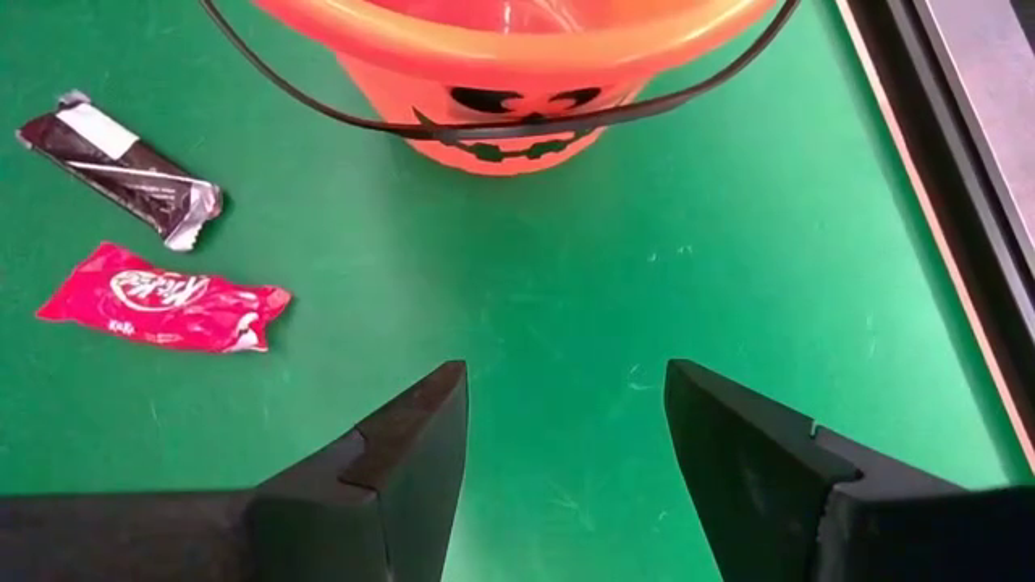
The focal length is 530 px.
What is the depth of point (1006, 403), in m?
0.23
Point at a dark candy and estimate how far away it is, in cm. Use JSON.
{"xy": [120, 170], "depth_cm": 20.6}
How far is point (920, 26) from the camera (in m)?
0.25
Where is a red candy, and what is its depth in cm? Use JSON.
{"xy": [162, 299], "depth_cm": 18.9}
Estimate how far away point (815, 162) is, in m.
0.25
